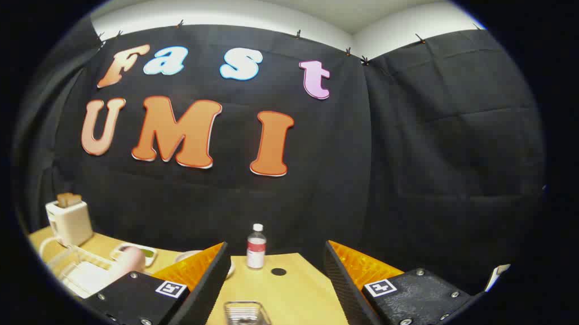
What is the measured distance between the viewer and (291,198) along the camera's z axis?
2.471 feet

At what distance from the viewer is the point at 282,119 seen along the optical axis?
767 mm

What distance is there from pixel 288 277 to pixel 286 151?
54.5 cm

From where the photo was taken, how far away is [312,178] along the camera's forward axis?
0.791m

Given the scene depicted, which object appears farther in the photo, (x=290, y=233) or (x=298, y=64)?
(x=298, y=64)

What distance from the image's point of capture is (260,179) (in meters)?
0.716

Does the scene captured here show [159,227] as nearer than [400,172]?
Yes

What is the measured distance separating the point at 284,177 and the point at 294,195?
99mm

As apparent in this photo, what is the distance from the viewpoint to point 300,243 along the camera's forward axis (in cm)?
75.5

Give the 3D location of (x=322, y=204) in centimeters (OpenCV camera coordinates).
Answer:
(14.8, 20.8, 78.1)

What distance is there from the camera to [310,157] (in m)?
0.797

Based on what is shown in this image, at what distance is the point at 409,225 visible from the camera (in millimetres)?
579

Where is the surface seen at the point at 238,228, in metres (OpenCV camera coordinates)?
(-0.198, 0.299, 0.668)

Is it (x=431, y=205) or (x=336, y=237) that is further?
(x=336, y=237)

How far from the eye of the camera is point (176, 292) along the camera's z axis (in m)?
0.051

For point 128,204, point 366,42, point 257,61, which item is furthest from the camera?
point 366,42

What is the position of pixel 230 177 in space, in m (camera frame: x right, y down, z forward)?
(-0.223, 0.066, 0.676)

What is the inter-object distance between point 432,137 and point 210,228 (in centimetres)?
98.1

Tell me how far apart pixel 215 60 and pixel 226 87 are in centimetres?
18.8

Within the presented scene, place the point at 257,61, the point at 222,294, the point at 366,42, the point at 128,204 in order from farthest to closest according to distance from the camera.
the point at 366,42, the point at 257,61, the point at 128,204, the point at 222,294

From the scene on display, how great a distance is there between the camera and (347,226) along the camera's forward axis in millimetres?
774

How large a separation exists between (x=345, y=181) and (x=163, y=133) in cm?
79.4

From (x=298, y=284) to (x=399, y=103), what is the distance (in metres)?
0.926
